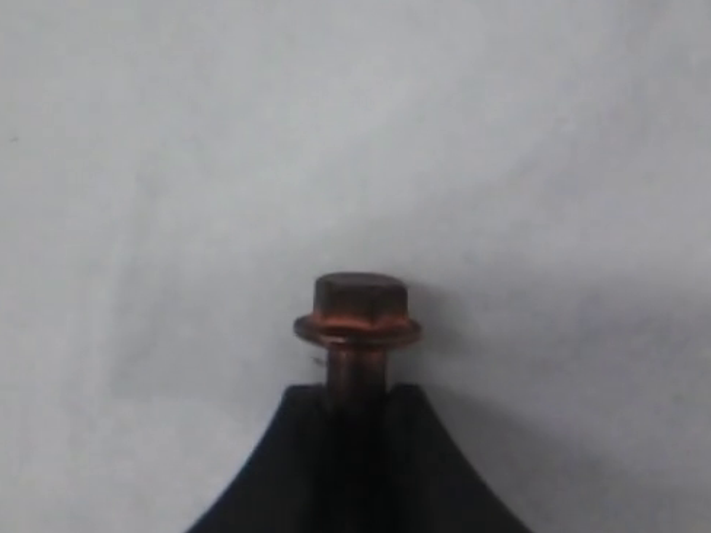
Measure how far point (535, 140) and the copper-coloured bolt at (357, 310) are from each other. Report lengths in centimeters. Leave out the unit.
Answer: 4.0
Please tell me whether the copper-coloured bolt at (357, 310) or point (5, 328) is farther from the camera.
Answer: point (5, 328)
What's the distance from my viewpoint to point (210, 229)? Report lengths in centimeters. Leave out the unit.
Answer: 11.7
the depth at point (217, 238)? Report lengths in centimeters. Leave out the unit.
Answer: 11.7
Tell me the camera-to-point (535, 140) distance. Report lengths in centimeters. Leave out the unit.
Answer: 11.2
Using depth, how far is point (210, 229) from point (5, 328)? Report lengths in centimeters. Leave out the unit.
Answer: 4.0
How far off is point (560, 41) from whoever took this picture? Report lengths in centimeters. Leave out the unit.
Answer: 10.9
